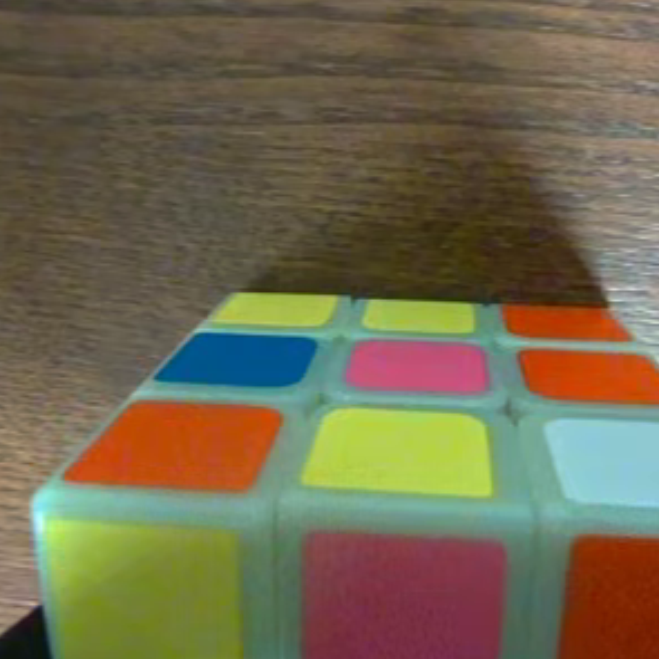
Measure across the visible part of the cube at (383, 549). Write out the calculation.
Physical size ~ 1.9 cm
Edges: (280, 549), (530, 549)
Size in the image = 530 - 280 = 250 px
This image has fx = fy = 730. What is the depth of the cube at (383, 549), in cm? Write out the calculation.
Distance from the camera = focal length * physical size / size in the image = 730 * 1.9 / 250 = 5.5 cm
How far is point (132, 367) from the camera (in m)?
0.113
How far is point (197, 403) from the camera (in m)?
0.070
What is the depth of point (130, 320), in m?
0.111
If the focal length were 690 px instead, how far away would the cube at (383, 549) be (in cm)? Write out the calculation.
Distance from the camera = focal length * physical size / size in the image = 690 * 1.9 / 250 = 5.2 cm
